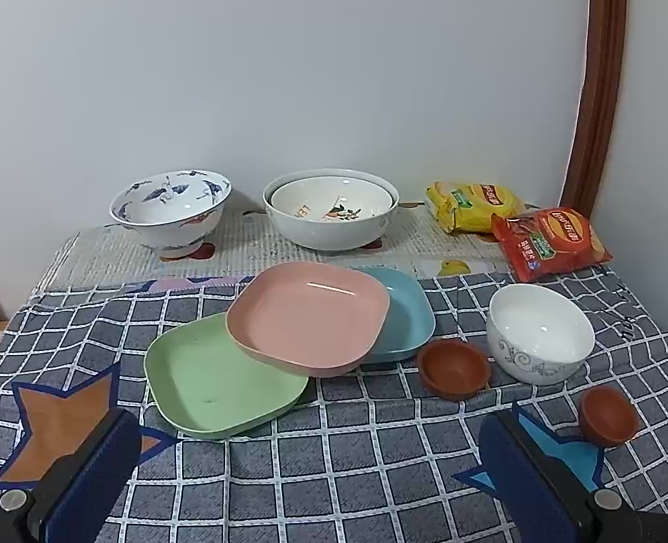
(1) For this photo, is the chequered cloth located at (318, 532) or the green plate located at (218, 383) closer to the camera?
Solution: The chequered cloth.
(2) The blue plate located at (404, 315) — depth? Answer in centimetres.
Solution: 45.8 centimetres.
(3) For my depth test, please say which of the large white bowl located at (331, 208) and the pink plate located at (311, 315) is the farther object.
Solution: The large white bowl.
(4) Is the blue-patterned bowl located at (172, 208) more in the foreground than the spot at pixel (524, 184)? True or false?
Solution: True.
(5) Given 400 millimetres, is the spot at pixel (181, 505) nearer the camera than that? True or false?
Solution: True.
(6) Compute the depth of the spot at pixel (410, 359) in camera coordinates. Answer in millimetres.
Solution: 409 millimetres.
